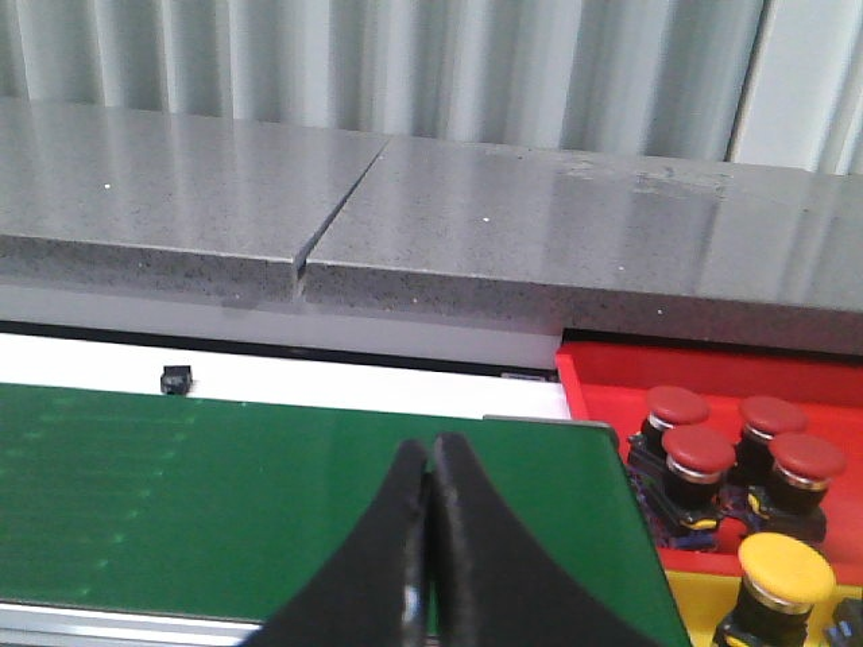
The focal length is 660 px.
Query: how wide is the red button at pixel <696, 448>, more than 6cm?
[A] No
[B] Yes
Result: [A] No
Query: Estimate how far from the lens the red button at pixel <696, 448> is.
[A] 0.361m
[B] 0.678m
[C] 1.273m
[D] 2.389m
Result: [A] 0.361m
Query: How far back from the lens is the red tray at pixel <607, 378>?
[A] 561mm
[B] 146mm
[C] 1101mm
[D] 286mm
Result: [A] 561mm
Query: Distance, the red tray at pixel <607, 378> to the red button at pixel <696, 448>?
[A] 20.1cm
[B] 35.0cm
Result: [A] 20.1cm
